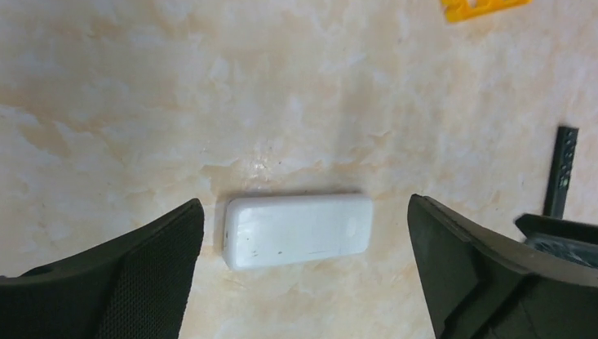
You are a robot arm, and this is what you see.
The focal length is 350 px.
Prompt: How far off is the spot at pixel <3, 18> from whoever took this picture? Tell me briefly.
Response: The camera is 19.0 centimeters from the spot at pixel <3, 18>.

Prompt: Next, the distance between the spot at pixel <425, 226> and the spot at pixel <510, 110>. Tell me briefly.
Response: Roughly 37.1 centimeters.

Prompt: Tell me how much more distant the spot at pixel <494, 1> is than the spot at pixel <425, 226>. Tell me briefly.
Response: Roughly 22.6 centimeters farther from the camera.

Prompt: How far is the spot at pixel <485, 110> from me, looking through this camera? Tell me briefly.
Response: It's about 39.7 centimeters away.

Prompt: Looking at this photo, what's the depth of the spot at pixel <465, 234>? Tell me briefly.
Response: Close to 10.5 centimeters.

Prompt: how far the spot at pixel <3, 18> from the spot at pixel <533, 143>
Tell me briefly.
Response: About 54.4 centimeters, straight-line.

